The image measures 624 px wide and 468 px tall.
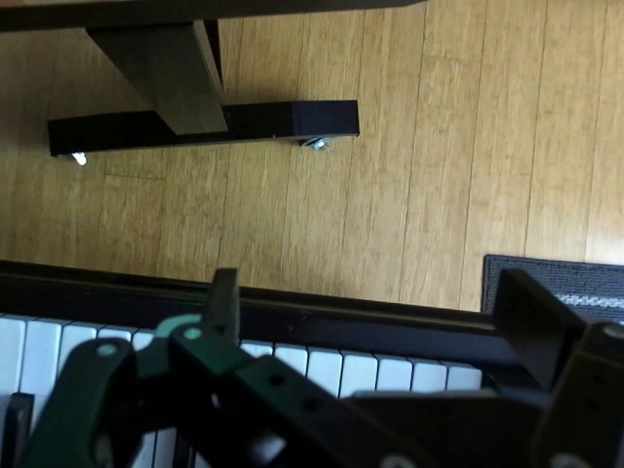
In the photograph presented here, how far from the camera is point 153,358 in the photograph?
112 millimetres

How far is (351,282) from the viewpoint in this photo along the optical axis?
1030mm

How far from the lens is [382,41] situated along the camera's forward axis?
1.06 meters

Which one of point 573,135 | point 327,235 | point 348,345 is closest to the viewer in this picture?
point 348,345

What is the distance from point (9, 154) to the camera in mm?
1026

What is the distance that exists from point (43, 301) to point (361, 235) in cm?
78.0

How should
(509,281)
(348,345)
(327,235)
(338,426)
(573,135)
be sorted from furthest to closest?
(573,135) > (327,235) > (348,345) > (509,281) > (338,426)

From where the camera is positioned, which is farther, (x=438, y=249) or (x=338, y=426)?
(x=438, y=249)

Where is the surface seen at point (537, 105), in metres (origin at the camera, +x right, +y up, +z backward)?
(0.491, 0.282, -1.093)

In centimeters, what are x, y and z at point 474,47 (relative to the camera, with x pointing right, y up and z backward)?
(35.4, 41.0, -108.1)

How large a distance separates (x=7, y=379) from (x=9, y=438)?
0.04 metres

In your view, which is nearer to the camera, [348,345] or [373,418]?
[373,418]

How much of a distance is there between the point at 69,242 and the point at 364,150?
68.4cm

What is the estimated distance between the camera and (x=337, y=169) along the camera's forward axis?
1.04m

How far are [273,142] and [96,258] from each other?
470 millimetres

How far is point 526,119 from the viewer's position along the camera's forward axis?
1089 mm

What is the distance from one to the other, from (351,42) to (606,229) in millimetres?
689

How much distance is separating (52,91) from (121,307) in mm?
935

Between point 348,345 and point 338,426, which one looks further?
point 348,345

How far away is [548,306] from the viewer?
0.447 feet

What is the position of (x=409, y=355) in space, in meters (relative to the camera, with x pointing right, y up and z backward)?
(0.067, -0.084, -0.335)

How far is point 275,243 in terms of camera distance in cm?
101.8

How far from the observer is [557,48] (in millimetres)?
1103
